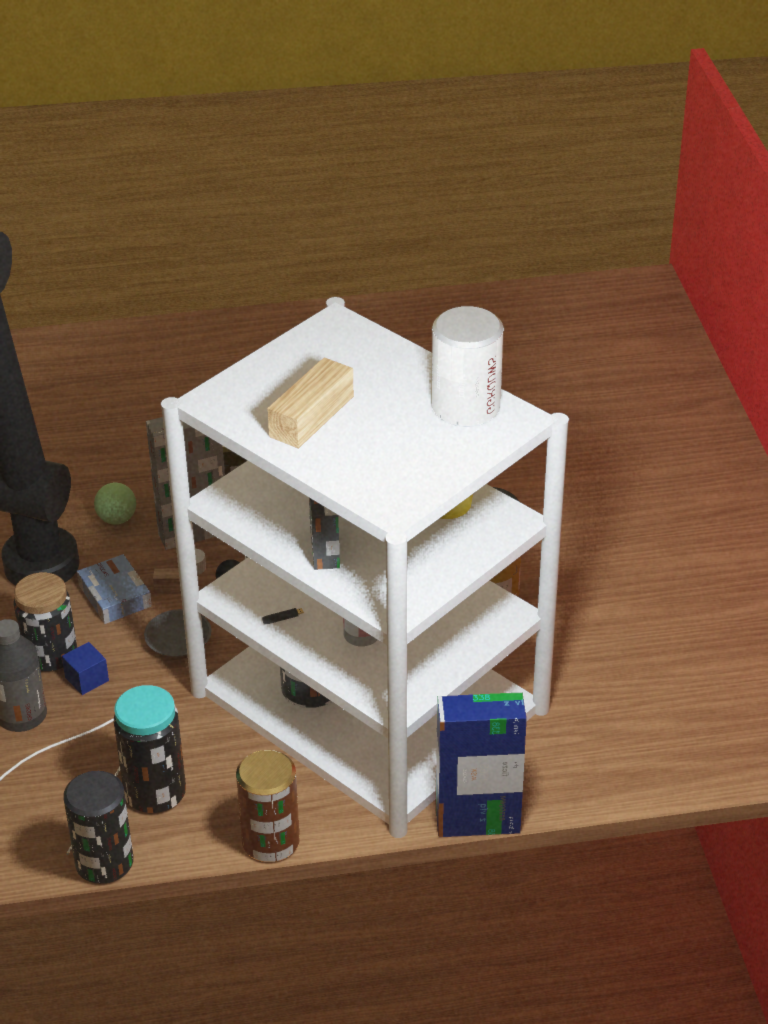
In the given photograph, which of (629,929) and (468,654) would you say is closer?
(468,654)

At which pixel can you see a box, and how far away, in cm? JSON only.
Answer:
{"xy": [480, 764], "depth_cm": 215.8}

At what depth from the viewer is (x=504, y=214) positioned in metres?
4.897

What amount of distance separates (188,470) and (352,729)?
0.433 meters

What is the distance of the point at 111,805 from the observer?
2.117 m

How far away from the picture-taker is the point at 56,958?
318.4 cm

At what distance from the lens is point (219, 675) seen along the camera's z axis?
7.919 feet

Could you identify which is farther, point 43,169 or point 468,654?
point 43,169

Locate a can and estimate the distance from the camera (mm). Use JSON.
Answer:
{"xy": [98, 826], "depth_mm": 2121}

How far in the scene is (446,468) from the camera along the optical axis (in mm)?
2034

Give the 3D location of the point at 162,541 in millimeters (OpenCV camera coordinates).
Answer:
(-297, 40, 2624)

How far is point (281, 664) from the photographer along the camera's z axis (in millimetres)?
2239

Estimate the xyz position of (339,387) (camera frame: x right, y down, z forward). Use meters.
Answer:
(-0.048, -0.133, 2.092)

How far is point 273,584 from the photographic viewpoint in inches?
91.59

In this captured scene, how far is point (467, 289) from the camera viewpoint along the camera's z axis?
308.1 centimetres

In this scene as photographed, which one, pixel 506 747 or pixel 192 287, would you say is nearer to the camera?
pixel 506 747

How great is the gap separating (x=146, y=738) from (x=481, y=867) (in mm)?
1266

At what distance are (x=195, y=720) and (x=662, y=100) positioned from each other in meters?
3.406

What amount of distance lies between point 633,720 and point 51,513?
2.548 feet
